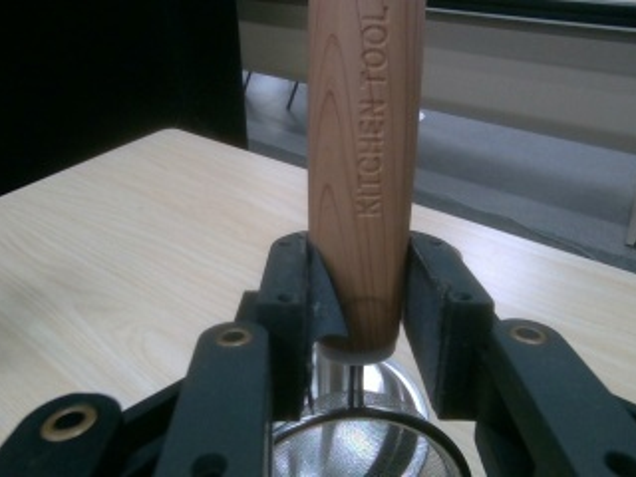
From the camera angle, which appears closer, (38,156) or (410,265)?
(410,265)

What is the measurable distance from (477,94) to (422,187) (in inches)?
14.43

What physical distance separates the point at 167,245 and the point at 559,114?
3.779 feet

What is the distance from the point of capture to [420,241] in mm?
97

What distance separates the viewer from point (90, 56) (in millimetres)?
1042

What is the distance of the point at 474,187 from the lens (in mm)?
1521

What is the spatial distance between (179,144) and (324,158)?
668 millimetres

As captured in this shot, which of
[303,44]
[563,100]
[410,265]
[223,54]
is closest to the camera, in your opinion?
[410,265]

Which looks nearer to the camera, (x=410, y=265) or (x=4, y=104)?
(x=410, y=265)

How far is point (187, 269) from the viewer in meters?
0.460

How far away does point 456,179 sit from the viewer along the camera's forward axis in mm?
1563

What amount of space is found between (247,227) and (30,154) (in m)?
0.792

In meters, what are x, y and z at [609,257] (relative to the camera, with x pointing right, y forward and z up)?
(0.830, 1.223, -0.054)

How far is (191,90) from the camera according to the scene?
1.288 meters

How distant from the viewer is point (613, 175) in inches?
61.92

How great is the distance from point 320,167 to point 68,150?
118.3cm

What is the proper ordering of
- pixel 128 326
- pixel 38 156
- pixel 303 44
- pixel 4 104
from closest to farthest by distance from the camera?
pixel 128 326 < pixel 4 104 < pixel 38 156 < pixel 303 44

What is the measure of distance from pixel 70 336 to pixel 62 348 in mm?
13

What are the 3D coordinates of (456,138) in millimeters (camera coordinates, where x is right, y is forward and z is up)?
(588, 1834, 427)

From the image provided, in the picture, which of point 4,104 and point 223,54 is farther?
point 223,54

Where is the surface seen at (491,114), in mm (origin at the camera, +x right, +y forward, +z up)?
(523, 1292, 373)

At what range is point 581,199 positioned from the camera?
145.2 centimetres

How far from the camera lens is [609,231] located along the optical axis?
131.4 cm
